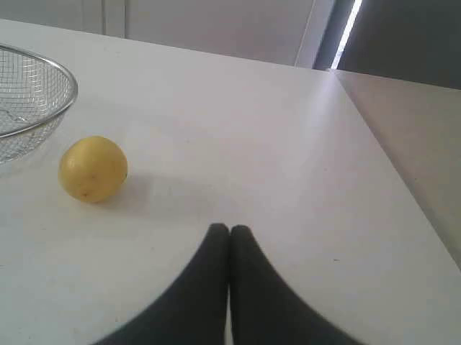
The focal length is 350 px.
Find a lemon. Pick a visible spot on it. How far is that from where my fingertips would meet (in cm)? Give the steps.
Where the fingertips would meet: at (228, 251), depth ≈ 12.0 cm
Lemon: at (94, 167), depth ≈ 31.2 cm
Forward = object depth - fingertip depth = 31.2 - 12.0 = 19.2 cm
Right of the fingertips ≈ -11.8 cm
Down from the fingertips ≈ -2.3 cm
Total distance = √(forward² + right² + down²) = √(19.2² + (-11.8)² + (-2.3)²) = 22.7 cm
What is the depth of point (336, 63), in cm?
115.8
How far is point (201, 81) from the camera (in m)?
0.598
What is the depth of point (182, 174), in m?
0.396
